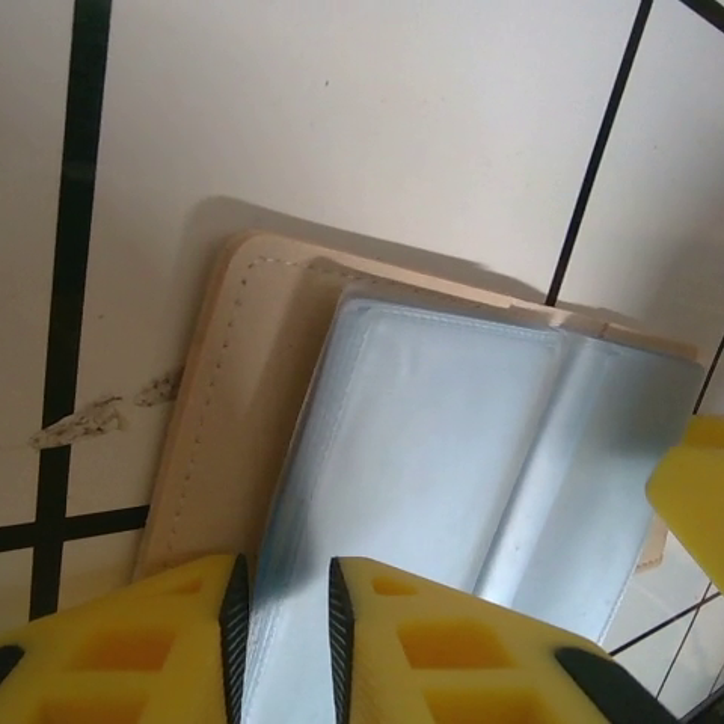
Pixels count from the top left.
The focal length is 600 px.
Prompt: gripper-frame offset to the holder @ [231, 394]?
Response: 0.3 in left, 1.2 in up, 0.2 in forward

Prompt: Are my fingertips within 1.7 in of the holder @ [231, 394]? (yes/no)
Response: yes

